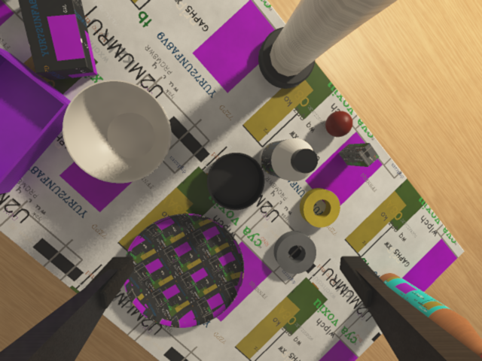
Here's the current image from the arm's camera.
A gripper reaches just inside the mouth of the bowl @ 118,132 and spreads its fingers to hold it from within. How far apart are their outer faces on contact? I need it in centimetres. 12.9
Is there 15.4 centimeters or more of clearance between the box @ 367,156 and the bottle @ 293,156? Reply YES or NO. NO
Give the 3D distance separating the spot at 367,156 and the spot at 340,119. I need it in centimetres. 7.0
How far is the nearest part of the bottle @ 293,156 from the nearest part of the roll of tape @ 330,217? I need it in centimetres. 5.2
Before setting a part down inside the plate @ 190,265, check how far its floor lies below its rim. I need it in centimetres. 2.0
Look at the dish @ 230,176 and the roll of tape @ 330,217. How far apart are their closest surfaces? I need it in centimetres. 7.8
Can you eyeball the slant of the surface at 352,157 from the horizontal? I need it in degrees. 90
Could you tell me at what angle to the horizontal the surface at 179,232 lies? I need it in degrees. 0
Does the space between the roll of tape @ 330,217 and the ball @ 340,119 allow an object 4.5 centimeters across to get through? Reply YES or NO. YES
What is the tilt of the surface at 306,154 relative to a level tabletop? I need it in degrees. 0
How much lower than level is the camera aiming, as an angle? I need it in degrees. 80
